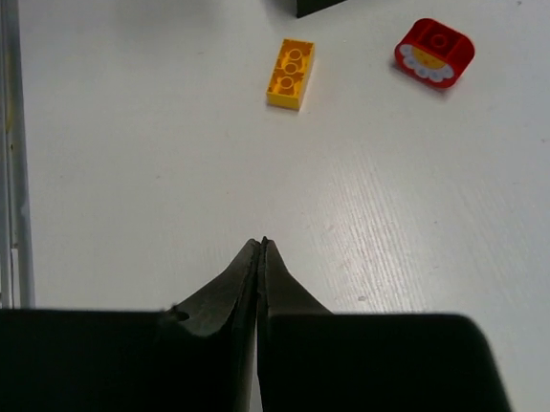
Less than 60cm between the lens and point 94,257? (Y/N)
Y
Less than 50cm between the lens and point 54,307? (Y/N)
Y
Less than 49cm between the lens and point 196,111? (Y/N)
Y
